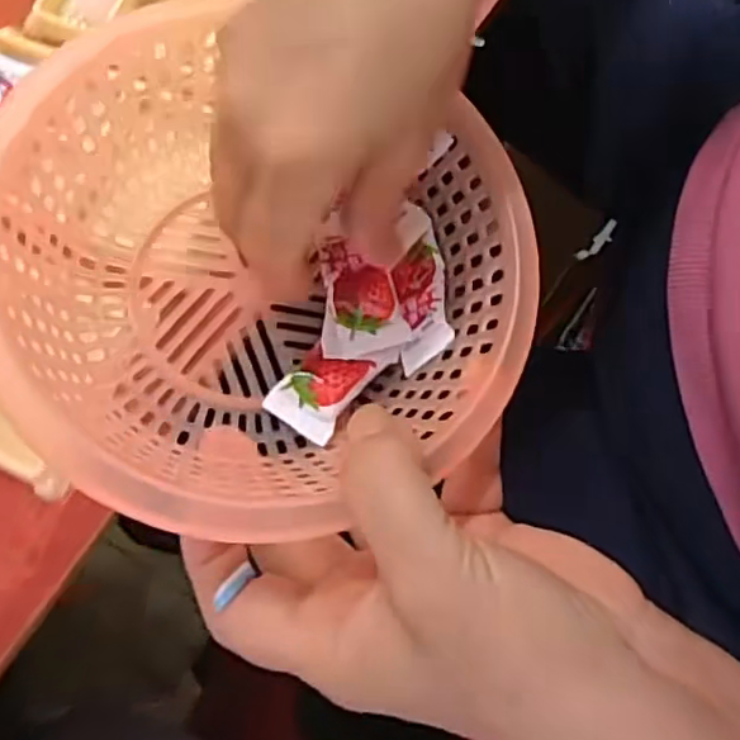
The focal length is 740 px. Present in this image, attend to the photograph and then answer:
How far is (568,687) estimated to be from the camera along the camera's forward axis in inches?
7.49

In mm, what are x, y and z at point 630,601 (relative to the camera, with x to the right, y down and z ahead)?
(74, 61, 221)

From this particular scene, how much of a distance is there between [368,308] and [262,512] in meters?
0.096

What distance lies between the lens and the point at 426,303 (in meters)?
0.277

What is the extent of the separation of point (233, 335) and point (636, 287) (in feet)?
0.907

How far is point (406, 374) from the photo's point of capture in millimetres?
284

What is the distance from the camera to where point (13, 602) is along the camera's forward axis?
0.313m

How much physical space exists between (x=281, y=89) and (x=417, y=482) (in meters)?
0.112

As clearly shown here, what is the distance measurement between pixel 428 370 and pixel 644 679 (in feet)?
0.381

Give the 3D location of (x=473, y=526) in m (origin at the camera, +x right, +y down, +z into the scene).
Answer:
(0.034, 0.046, 0.252)

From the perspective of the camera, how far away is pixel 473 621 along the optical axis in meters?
0.193

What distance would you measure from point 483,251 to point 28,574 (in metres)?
0.212

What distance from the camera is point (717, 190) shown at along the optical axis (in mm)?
332

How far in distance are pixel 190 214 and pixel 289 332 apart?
6.0 centimetres

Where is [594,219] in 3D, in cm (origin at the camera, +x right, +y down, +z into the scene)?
(14.5, -9.8, 45.6)

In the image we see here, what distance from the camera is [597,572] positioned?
228mm

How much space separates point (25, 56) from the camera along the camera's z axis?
324 mm

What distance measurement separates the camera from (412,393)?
0.272 meters
